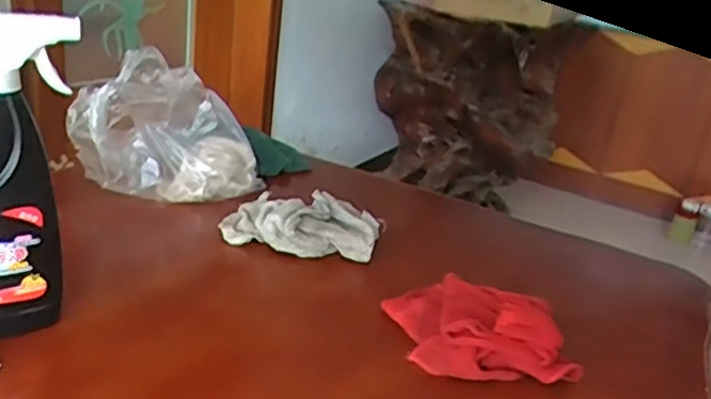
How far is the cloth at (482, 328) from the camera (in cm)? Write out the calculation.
Endpoints: (382, 309), (561, 334)
Actual size ≈ 16.9 cm
Size in the image = √((561 − 382)² + (334 − 309)²) = 181 px
Focal length ≈ 660 px
Depth = focal length × actual size / size in the image = 660 × 16.9 / 181 = 61.6 cm
